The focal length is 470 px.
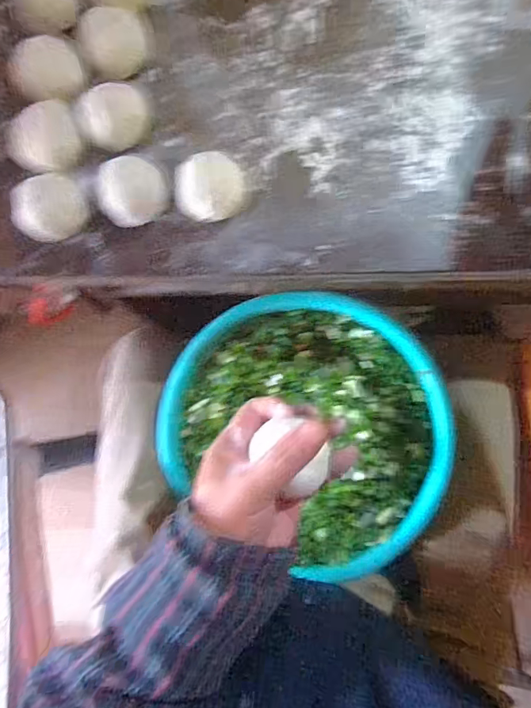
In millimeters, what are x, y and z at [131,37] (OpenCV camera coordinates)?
(-110, -260, 385)

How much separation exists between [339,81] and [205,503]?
1.150ft

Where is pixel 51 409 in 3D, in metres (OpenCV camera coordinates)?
(-0.453, 0.117, 0.992)

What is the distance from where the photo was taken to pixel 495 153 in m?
0.379

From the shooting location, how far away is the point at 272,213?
1.231 ft

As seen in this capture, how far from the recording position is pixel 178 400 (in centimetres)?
49.8

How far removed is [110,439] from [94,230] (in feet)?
0.816

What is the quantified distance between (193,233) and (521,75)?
11.89 inches

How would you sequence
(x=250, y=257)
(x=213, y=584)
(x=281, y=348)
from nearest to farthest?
(x=213, y=584) < (x=250, y=257) < (x=281, y=348)

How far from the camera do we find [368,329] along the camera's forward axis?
488 millimetres

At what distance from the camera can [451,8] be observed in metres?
0.397

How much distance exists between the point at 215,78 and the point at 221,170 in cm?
10.4

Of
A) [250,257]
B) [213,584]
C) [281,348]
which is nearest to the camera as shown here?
[213,584]

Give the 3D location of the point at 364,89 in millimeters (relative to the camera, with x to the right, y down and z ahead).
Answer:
(82, -219, 388)

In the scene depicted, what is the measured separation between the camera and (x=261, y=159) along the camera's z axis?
0.381 metres

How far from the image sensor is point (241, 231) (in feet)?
1.228

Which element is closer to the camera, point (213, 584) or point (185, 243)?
point (213, 584)

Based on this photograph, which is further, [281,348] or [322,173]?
[281,348]

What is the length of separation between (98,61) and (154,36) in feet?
0.166

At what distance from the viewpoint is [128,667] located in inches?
10.50

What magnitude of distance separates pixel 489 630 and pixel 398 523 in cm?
11.5

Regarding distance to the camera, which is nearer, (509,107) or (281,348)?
(509,107)

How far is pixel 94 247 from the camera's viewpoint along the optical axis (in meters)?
0.386
